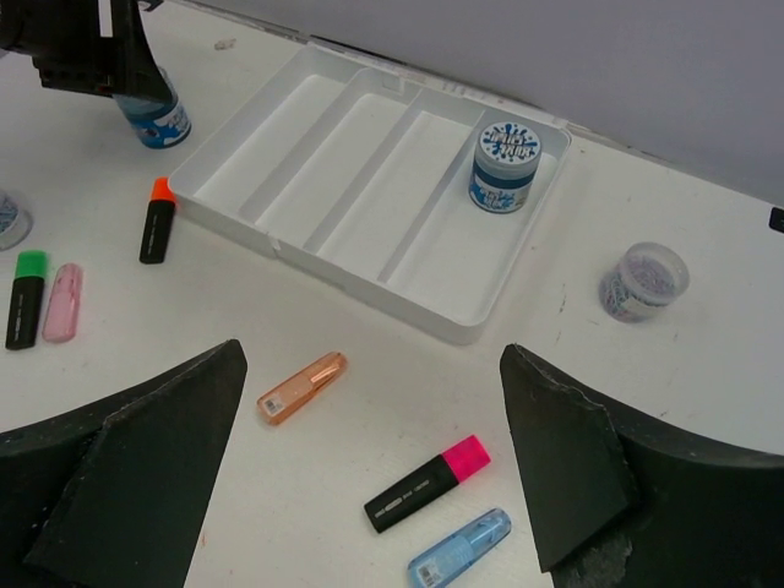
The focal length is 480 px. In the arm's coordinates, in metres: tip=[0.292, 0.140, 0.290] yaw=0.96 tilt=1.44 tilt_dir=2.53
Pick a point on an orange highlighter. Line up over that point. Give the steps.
Orange highlighter: pixel (289, 395)
Where the gripper would land: (392, 499)
Error right in the picture ≈ -0.087 m
Error up in the picture ≈ 0.083 m
Picture right, in the arm's axes = (cos(yaw), sin(yaw)) = (cos(0.96), sin(0.96)) = (0.574, 0.819)
Picture up, in the arm's axes = (-sin(yaw), cos(yaw)) = (-0.819, 0.574)
Move = error right × picture right + error up × picture up = -0.087 × (0.574, 0.819) + 0.083 × (-0.819, 0.574) = (-0.118, -0.024) m
Target = tip + move = (0.292, 0.140) + (-0.118, -0.024) = (0.174, 0.116) m
Length of the move = √((-0.118)² + (-0.024)²) = 0.120 m
Lined up before moving (within 0.02 m)? 0.120 ≥ 0.02, so no
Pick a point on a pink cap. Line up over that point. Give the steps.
Pink cap: pixel (467, 458)
Where the gripper would land: (392, 499)
Error right in the picture ≈ 0.060 m
Error up in the picture ≈ 0.030 m
Picture right, in the arm's axes = (cos(yaw), sin(yaw)) = (cos(0.96), sin(0.96)) = (0.574, 0.819)
Picture up, in the arm's axes = (-sin(yaw), cos(yaw)) = (-0.819, 0.574)
Move = error right × picture right + error up × picture up = 0.060 × (0.574, 0.819) + 0.030 × (-0.819, 0.574) = (0.010, 0.066) m
Target = tip + move = (0.292, 0.140) + (0.010, 0.066) = (0.302, 0.206) m
Length of the move = √(0.010² + 0.066²) = 0.067 m
Lined up before moving (within 0.02 m)? 0.067 ≥ 0.02, so no
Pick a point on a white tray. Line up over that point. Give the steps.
White tray: pixel (336, 174)
Where the gripper would land: (392, 499)
Error right in the picture ≈ -0.064 m
Error up in the picture ≈ 0.341 m
Picture right, in the arm's axes = (cos(yaw), sin(yaw)) = (cos(0.96), sin(0.96)) = (0.574, 0.819)
Picture up, in the arm's axes = (-sin(yaw), cos(yaw)) = (-0.819, 0.574)
Move = error right × picture right + error up × picture up = -0.064 × (0.574, 0.819) + 0.341 × (-0.819, 0.574) = (-0.316, 0.143) m
Target = tip + move = (0.292, 0.140) + (-0.316, 0.143) = (-0.024, 0.283) m
Length of the move = √((-0.316)² + 0.143²) = 0.347 m
Lined up before moving (within 0.02 m)? 0.347 ≥ 0.02, so no
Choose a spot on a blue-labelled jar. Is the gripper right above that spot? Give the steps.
Blue-labelled jar: pixel (507, 153)
Where the gripper would land: (392, 499)
Error right in the picture ≈ 0.110 m
Error up in the picture ≈ 0.296 m
Picture right, in the arm's axes = (cos(yaw), sin(yaw)) = (cos(0.96), sin(0.96)) = (0.574, 0.819)
Picture up, in the arm's axes = (-sin(yaw), cos(yaw)) = (-0.819, 0.574)
Move = error right × picture right + error up × picture up = 0.110 × (0.574, 0.819) + 0.296 × (-0.819, 0.574) = (-0.179, 0.260) m
Target = tip + move = (0.292, 0.140) + (-0.179, 0.260) = (0.113, 0.400) m
Length of the move = √((-0.179)² + 0.260²) = 0.316 m
Lined up (within 0.02 m)? 0.316 ≥ 0.02, so no
